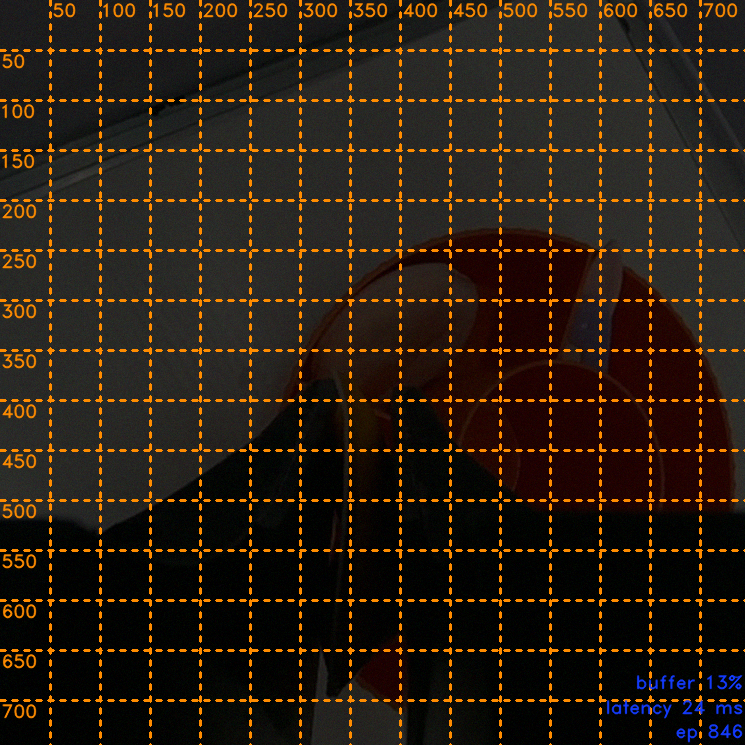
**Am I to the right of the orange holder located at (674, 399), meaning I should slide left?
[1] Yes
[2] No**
2

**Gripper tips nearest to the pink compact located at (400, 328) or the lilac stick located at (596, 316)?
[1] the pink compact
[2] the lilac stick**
1

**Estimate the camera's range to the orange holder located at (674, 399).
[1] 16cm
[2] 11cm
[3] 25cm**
3

